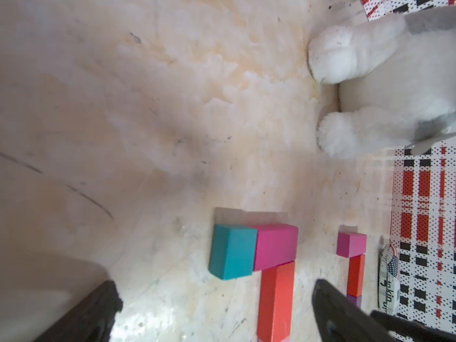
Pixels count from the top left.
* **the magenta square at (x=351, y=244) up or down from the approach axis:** Down.
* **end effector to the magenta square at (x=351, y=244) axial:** 14.9 cm.
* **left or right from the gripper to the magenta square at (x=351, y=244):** Right.
